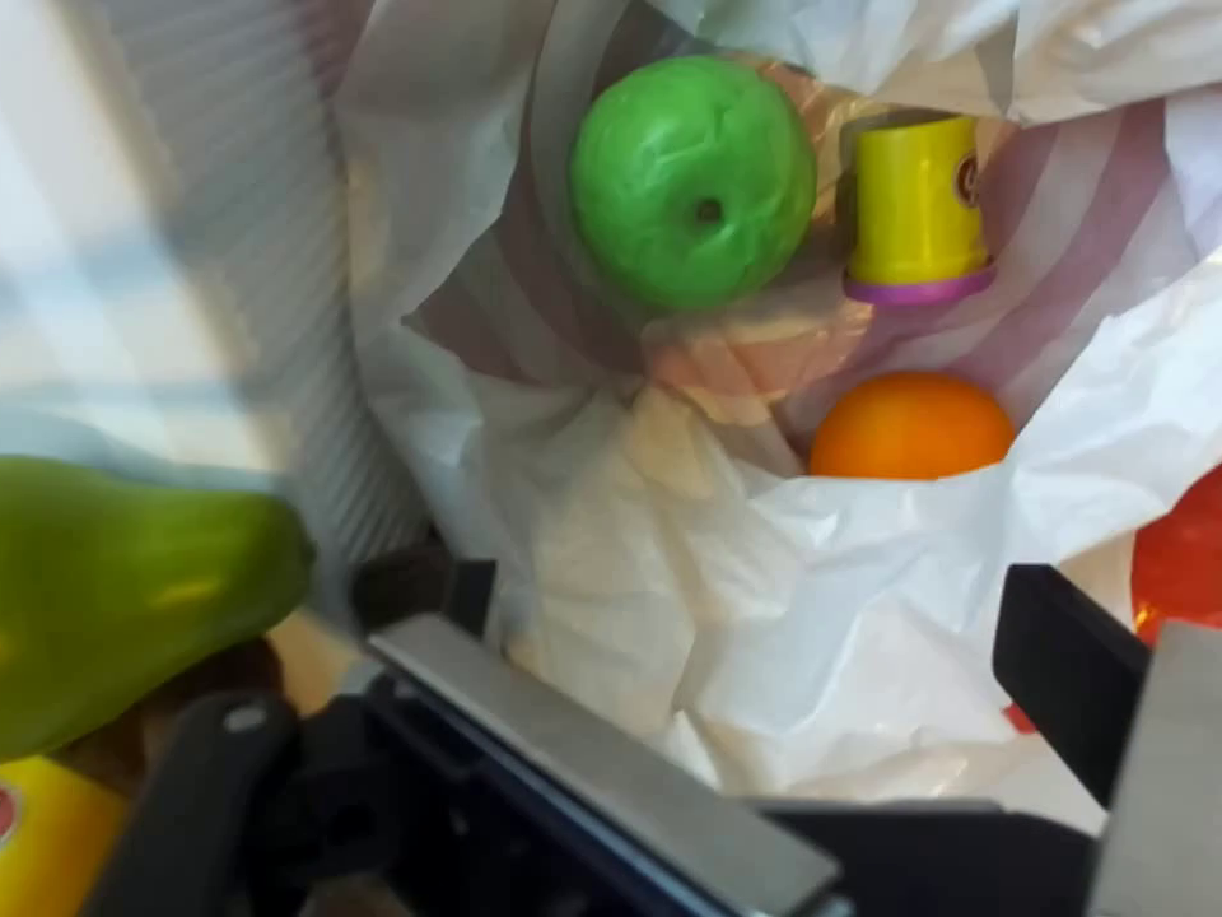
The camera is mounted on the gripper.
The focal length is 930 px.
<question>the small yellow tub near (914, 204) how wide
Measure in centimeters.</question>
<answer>3.9 cm</answer>
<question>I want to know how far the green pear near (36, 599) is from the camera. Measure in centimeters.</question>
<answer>18.4 cm</answer>
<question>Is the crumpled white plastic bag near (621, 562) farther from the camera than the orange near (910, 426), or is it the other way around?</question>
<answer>The orange</answer>
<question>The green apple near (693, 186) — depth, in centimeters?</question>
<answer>27.3 cm</answer>
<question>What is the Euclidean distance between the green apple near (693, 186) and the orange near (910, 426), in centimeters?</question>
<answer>14.2 cm</answer>
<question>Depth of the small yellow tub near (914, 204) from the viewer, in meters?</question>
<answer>0.310 m</answer>
